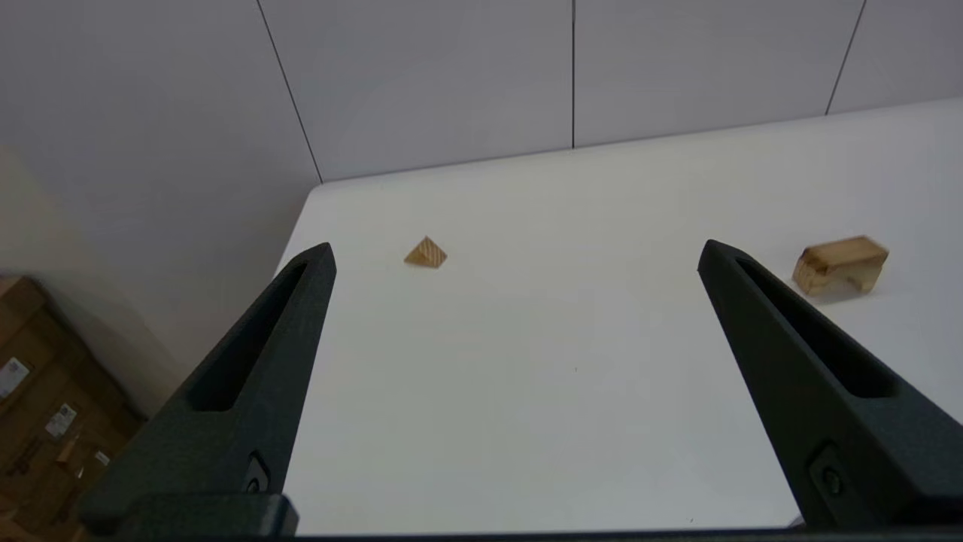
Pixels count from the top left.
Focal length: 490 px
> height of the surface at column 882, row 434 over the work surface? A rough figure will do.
Its height is 274 millimetres.
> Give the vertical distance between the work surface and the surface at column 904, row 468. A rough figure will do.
It's 275 millimetres up.
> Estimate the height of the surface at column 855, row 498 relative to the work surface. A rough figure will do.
It's 263 millimetres up.
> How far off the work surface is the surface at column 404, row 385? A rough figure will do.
Its height is 0 millimetres.
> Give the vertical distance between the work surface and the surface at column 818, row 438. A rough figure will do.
Its height is 263 millimetres.
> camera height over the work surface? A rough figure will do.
The camera is at 340 millimetres.
